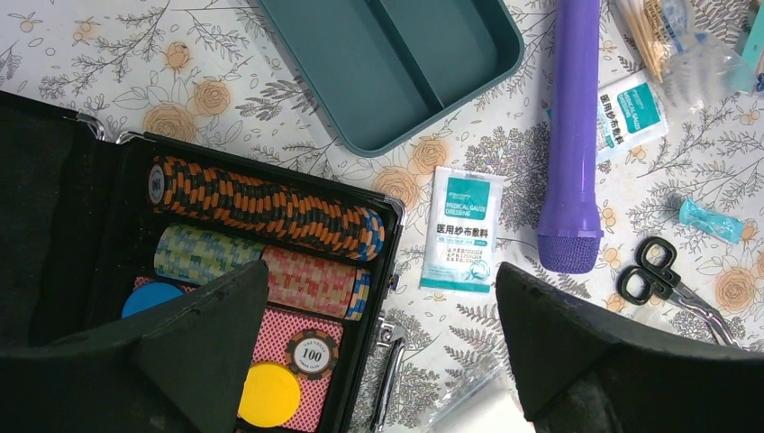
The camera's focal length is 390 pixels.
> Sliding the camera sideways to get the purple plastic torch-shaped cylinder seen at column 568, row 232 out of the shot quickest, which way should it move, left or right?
left
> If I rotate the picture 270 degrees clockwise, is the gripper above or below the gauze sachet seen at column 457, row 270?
below
